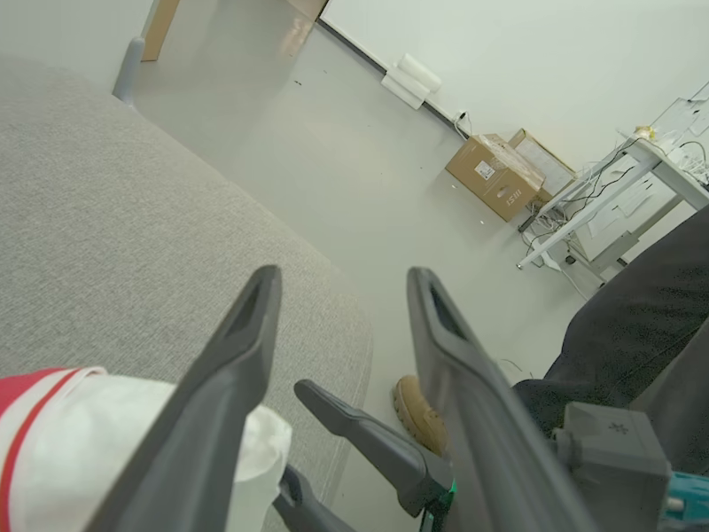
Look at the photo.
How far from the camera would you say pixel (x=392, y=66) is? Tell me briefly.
From the lens, pixel (x=392, y=66) is about 345cm away.
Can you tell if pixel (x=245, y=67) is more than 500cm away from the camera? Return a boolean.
False
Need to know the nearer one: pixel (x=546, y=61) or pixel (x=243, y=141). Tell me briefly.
Of pixel (x=243, y=141) and pixel (x=546, y=61), the one nearer the lens is pixel (x=243, y=141).
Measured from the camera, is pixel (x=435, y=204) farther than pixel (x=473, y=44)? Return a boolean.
False
